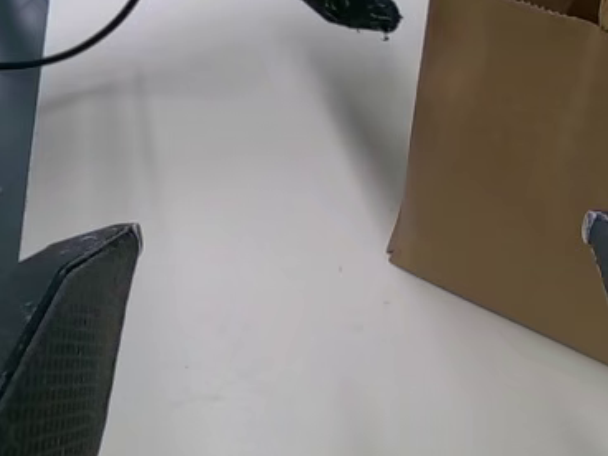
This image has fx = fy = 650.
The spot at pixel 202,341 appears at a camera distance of 12.0 in.
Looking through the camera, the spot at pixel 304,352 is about 11.6 in away.
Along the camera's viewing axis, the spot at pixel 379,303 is 12.0 in out.
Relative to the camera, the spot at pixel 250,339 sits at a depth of 11.9 in.
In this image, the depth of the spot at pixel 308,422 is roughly 10.9 in.
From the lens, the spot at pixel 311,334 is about 11.8 in away.
